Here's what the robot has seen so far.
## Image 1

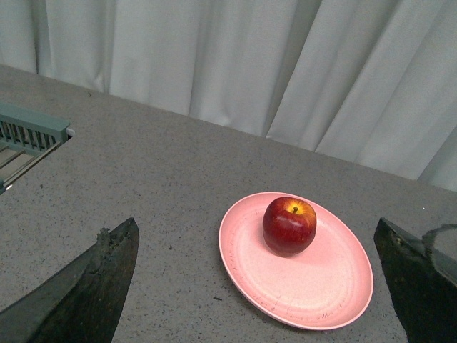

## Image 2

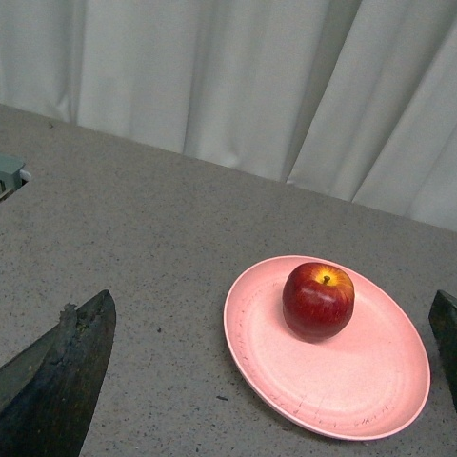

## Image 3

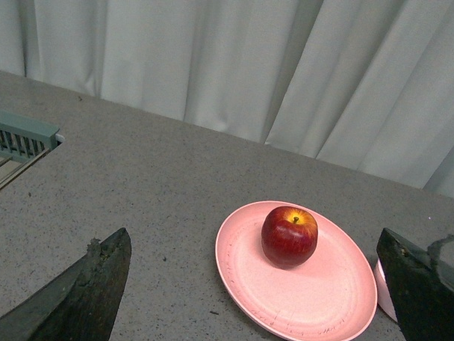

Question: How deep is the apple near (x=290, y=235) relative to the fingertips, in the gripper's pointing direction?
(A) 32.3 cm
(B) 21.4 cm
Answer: (B) 21.4 cm

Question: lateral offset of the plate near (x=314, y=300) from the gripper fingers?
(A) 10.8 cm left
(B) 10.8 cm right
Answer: (B) 10.8 cm right

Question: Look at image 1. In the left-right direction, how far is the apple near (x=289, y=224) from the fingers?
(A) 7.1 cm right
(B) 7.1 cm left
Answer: (A) 7.1 cm right

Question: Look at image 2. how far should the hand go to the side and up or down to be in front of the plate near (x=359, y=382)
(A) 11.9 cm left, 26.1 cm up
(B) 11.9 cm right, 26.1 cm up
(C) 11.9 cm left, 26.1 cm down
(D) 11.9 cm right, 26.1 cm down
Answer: (D) 11.9 cm right, 26.1 cm down

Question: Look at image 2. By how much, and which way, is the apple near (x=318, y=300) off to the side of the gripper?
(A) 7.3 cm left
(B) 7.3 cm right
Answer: (B) 7.3 cm right

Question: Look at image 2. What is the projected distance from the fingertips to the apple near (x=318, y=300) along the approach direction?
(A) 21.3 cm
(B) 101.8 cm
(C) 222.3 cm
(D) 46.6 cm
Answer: (A) 21.3 cm

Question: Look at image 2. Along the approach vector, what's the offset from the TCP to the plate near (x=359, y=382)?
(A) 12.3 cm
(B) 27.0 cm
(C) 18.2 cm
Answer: (C) 18.2 cm

